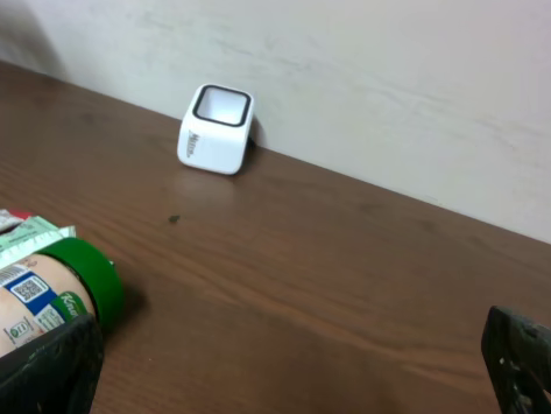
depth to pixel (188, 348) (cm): 27.7
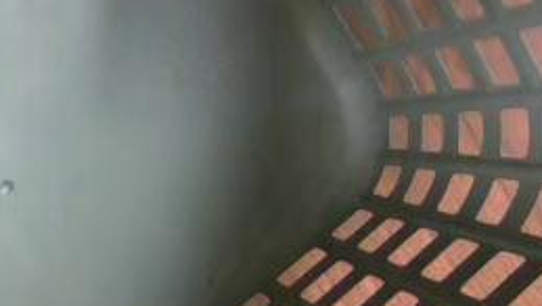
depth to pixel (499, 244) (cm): 29.9
